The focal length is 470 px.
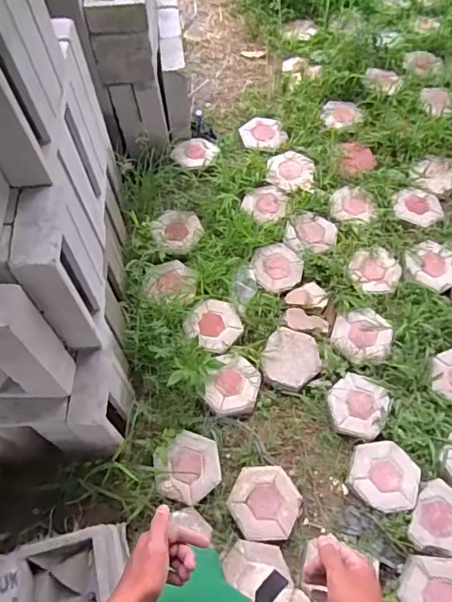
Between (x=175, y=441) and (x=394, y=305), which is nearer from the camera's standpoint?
(x=175, y=441)

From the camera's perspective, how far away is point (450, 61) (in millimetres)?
2142

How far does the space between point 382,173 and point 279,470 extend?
122.0 cm

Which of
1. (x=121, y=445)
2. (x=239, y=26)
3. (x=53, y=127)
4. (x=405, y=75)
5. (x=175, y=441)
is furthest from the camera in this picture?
(x=239, y=26)

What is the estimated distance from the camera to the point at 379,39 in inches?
81.84

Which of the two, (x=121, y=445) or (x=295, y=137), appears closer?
(x=121, y=445)

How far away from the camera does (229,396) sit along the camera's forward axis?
151.4 cm

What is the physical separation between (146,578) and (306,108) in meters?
1.914

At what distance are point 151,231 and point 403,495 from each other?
3.918 feet

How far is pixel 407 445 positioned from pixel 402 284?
0.551 meters

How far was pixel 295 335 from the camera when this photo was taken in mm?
1614

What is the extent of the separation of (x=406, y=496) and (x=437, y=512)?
0.094 m

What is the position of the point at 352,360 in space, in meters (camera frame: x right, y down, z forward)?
(0.423, 0.198, 1.558)

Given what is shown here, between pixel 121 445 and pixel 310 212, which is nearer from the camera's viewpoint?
pixel 121 445

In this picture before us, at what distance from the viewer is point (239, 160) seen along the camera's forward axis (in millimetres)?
1916

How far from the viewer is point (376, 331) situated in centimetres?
159.8

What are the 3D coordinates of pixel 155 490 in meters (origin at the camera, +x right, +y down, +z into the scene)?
(-0.205, 0.549, 1.352)

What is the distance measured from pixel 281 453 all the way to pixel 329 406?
216 millimetres

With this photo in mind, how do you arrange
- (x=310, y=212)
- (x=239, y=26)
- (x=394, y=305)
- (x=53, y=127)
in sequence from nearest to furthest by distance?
(x=53, y=127), (x=394, y=305), (x=310, y=212), (x=239, y=26)

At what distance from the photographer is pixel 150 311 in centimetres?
156.6

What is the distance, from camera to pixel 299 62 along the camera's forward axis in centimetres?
216.1

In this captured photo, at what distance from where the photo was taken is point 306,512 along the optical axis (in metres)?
1.398

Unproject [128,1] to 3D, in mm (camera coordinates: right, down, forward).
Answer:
(-300, -926, 1434)
